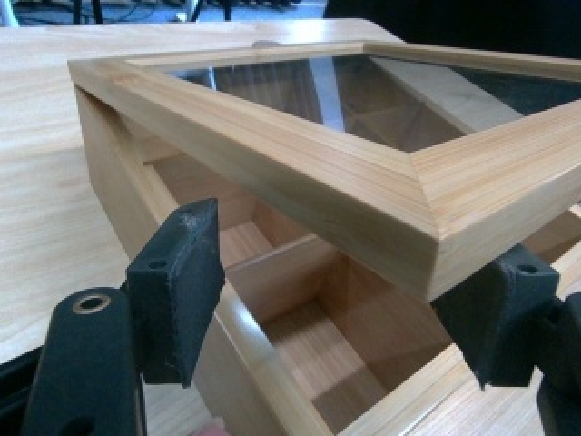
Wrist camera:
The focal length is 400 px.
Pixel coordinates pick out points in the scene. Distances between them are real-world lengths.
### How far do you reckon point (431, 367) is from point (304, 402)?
50 mm.

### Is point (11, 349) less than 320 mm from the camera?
Yes.

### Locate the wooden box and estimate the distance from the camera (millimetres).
(265, 300), 191 mm

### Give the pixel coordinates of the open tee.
Not in this picture.

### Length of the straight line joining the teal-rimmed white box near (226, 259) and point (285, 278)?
Not found.

